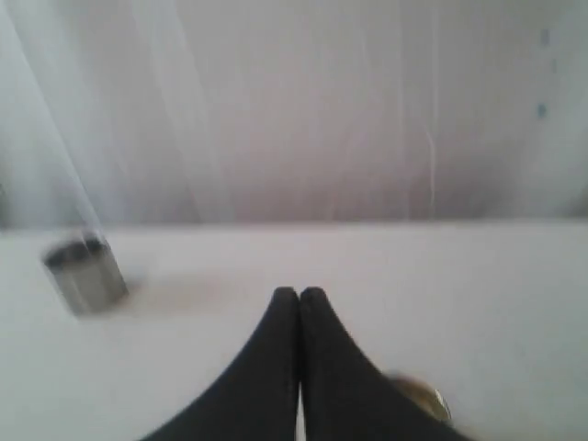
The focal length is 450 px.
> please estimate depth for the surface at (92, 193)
76 centimetres
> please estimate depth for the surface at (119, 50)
63 centimetres
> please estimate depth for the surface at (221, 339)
49 centimetres
